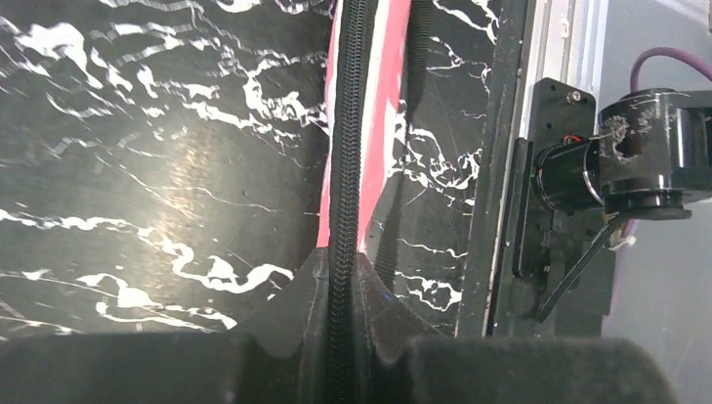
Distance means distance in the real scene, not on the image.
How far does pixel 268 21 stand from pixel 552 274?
0.333 m

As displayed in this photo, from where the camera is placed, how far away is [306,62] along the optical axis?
0.350 meters

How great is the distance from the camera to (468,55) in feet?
1.321

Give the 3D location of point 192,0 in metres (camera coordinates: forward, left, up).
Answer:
(0.327, 0.127, 0.157)

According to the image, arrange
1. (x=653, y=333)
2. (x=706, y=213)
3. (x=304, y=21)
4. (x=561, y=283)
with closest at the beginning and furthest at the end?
1. (x=304, y=21)
2. (x=561, y=283)
3. (x=653, y=333)
4. (x=706, y=213)

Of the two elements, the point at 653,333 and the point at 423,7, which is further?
the point at 653,333

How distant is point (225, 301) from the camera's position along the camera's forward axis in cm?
30.5

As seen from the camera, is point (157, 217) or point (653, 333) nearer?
point (157, 217)

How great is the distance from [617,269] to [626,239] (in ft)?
0.109

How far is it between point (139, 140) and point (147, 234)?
0.068 m

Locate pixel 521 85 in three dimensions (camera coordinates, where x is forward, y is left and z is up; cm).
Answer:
(41.9, -16.1, 11.4)

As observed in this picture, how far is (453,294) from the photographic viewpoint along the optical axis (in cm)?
36.5

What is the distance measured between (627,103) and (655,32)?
277mm

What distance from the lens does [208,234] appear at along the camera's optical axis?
308 mm

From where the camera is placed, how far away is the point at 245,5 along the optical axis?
34.0cm

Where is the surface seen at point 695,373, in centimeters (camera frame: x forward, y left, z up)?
(43.9, -35.2, -17.7)

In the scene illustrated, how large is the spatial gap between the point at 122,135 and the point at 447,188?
26.2cm

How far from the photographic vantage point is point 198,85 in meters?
0.320

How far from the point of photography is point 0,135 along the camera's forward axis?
27.4cm

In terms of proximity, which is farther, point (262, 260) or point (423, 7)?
point (423, 7)

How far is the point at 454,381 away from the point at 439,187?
0.350 metres

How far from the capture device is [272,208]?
32.5 centimetres

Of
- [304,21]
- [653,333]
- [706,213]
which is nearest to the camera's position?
[304,21]
